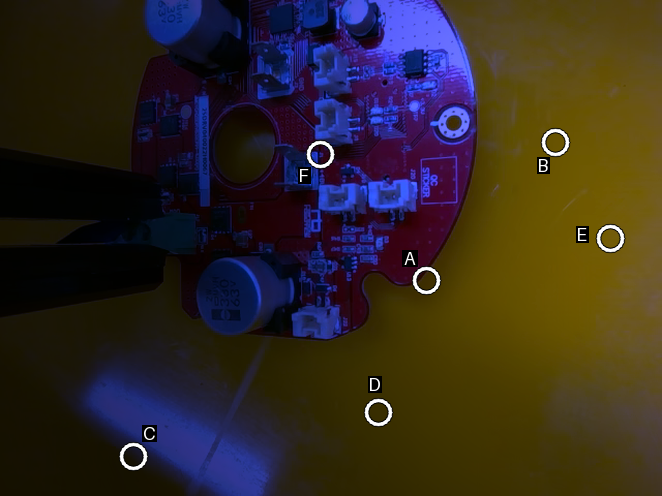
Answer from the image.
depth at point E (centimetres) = 8.9
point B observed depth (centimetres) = 9.2
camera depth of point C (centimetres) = 11.3
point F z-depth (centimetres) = 9.2
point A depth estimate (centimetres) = 9.7
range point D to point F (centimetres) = 6.3
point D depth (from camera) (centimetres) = 9.8
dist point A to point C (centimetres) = 9.5
